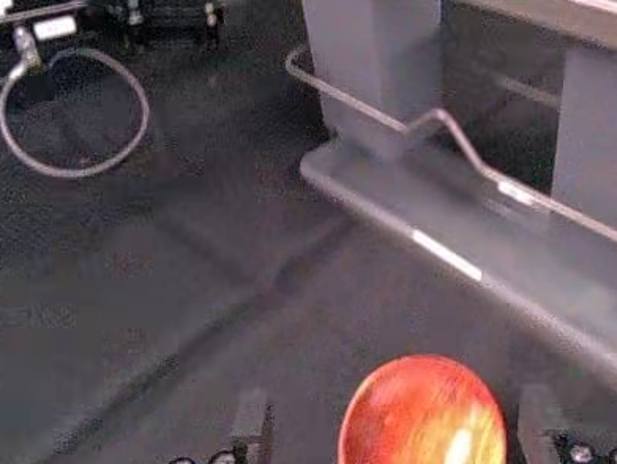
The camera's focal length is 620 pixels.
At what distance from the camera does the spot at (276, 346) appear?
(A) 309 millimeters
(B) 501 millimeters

A

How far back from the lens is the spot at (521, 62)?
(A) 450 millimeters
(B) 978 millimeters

A

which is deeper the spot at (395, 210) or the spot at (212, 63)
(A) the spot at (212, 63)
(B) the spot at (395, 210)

A

